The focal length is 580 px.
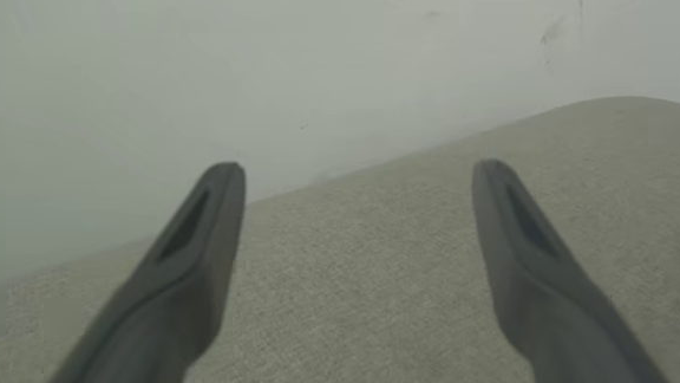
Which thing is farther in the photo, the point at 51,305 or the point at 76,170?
the point at 76,170

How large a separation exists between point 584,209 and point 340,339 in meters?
0.188

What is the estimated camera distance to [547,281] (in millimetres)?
76

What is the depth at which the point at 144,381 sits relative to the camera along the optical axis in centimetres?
7.2

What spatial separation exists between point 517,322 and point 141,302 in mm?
51

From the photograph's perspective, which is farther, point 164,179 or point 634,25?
point 634,25

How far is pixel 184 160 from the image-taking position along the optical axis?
0.523m

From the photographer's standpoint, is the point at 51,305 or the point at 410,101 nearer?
the point at 51,305

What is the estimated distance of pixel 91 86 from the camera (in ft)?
1.497

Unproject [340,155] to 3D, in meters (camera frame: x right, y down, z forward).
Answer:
(0.001, -0.039, 0.615)

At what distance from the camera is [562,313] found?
0.072 meters

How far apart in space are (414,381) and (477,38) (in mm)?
497

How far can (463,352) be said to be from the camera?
25.9 cm

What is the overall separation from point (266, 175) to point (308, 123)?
2.59 inches

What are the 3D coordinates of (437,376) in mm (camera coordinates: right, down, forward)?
(41, 77, 248)

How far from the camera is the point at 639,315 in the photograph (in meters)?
0.274

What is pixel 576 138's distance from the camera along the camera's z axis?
464 millimetres

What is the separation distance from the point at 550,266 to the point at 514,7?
0.654m

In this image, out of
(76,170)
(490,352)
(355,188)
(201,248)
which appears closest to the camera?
(201,248)

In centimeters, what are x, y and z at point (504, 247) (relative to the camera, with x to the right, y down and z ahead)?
(2.4, 0.8, 8.4)

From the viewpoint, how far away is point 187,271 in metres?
0.083

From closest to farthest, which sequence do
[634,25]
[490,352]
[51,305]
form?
[490,352] → [51,305] → [634,25]

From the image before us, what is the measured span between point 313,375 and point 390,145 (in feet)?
1.374
